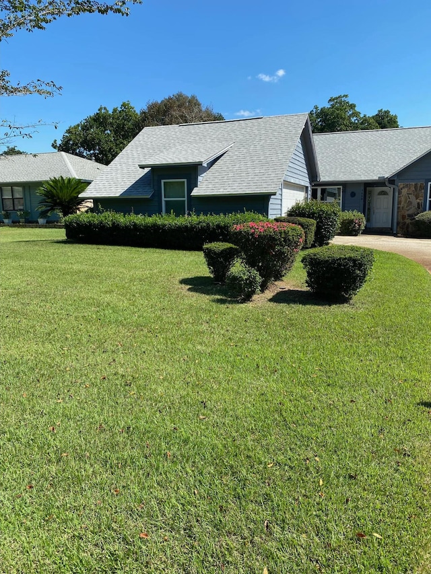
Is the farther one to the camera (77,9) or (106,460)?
(77,9)

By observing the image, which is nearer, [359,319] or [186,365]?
[186,365]

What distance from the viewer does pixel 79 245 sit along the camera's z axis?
15445 mm

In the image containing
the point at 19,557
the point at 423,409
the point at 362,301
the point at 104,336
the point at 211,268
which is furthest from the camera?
the point at 211,268

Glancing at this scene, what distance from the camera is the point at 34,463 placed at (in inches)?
110

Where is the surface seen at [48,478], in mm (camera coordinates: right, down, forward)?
(-1101, 1258, 2668)

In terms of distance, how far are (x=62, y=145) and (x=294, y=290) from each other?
51.6 meters

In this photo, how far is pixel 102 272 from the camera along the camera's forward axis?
9680 mm

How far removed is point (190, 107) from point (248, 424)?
47291mm

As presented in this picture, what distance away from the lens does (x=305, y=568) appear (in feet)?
6.69

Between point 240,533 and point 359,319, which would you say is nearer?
point 240,533

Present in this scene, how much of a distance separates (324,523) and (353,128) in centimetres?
5418

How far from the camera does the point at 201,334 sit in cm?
543

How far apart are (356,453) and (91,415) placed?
2122 mm

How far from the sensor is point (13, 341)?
5102 mm

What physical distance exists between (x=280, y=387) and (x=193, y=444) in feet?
3.88

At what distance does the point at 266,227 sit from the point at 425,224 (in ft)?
48.0

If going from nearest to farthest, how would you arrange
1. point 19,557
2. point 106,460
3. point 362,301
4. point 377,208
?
1. point 19,557
2. point 106,460
3. point 362,301
4. point 377,208

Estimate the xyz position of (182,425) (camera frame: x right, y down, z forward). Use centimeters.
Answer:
(-27, 112, 326)

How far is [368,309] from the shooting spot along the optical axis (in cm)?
654

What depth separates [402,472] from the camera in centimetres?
270

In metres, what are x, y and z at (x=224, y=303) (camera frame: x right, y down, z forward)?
(0.16, 0.28, 7.09)

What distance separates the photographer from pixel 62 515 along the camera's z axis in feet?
7.72
